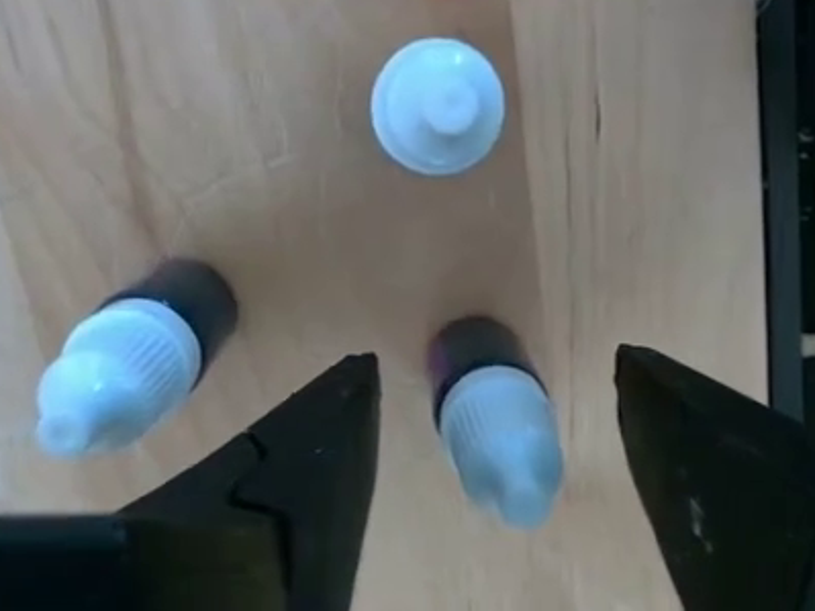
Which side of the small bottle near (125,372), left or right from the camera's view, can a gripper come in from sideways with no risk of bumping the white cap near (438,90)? left
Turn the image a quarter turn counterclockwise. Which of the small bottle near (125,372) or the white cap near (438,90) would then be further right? the small bottle
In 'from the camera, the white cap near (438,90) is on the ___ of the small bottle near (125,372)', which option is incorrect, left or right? left
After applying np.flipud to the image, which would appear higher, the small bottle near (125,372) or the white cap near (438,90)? the small bottle
